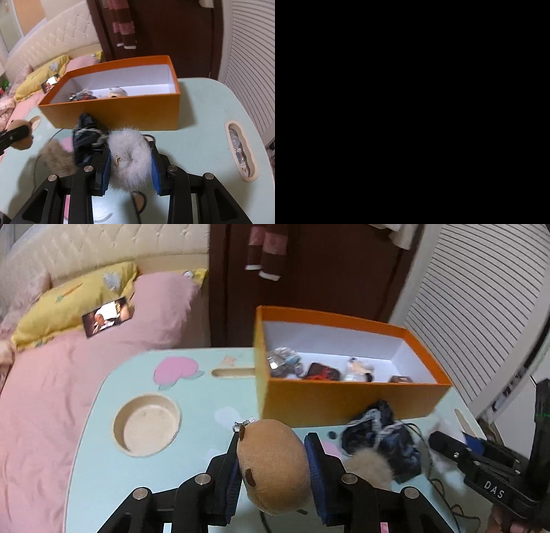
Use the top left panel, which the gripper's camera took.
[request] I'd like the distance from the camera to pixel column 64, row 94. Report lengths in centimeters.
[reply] 24.8
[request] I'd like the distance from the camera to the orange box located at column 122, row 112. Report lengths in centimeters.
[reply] 15.7
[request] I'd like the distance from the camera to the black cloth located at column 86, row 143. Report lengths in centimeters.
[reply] 12.9
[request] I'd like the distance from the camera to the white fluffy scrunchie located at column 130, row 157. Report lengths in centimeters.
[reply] 9.2
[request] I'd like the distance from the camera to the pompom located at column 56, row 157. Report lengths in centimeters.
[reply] 12.4
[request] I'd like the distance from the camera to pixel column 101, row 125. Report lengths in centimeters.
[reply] 18.4
